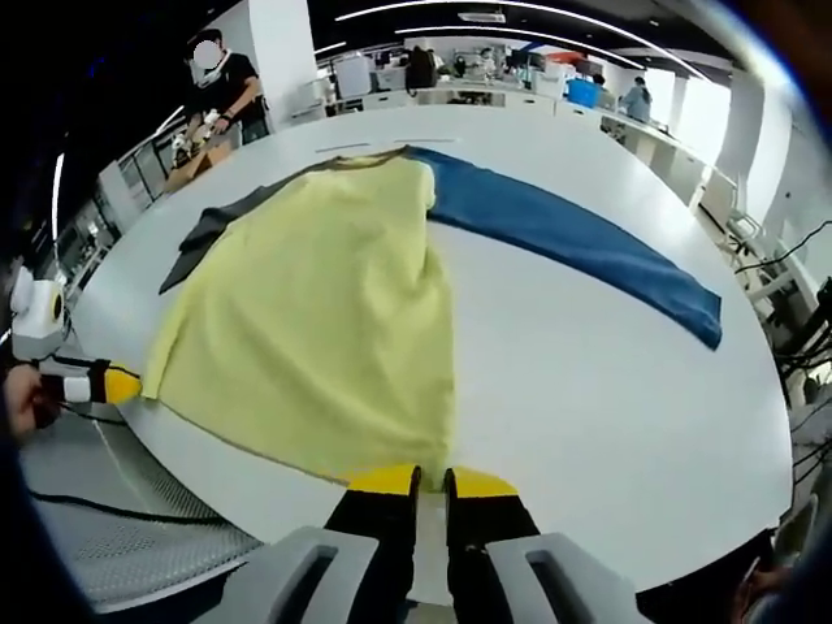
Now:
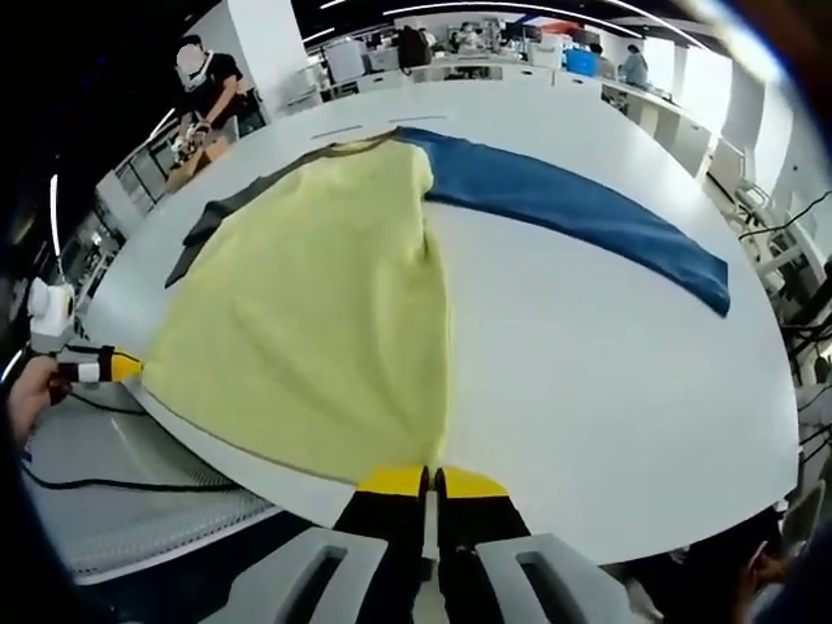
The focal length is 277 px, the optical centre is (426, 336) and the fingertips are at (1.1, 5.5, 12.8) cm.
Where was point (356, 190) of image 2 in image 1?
[363, 204]
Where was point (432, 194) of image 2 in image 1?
[433, 214]
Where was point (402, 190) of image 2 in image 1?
[408, 206]
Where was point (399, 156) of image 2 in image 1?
[407, 173]
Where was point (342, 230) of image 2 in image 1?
[346, 244]
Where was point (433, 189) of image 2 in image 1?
[435, 209]
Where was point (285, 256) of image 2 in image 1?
[288, 267]
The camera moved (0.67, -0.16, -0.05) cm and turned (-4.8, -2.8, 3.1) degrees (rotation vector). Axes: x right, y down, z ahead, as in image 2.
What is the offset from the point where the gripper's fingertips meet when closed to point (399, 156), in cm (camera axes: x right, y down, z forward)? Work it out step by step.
Match in image 1: (407, 173)
Lens distortion: too large to triangulate
Depth by eye ≈ 24.0 cm
Right of the camera ≈ -2.8 cm
Down from the camera ≈ -18.6 cm
From the fingertips = (right, down, depth) - fingertips = (-2.8, -18.6, 24.0) - (1.1, 5.5, 12.8) = (-3.9, -24.1, 11.2) cm
Between the fingers? no
